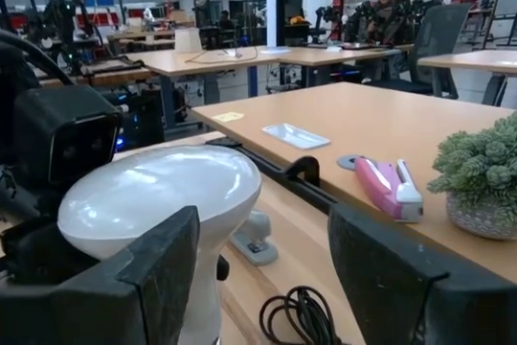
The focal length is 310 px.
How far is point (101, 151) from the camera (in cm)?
18.6
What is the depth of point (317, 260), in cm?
36.3
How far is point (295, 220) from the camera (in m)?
0.437
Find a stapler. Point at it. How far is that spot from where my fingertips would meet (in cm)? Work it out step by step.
Where the fingertips would meet: at (261, 224), depth ≈ 10.9 cm
Stapler: at (386, 180), depth ≈ 46.9 cm
Ahead = object depth - fingertip depth = 46.9 - 10.9 = 36.0 cm
Right of the fingertips ≈ 22.3 cm
Down from the fingertips ≈ -0.4 cm
Straight-line distance = √(ahead² + right² + down²) = √(36.0² + 22.3² + (-0.4)²) = 42.3 cm
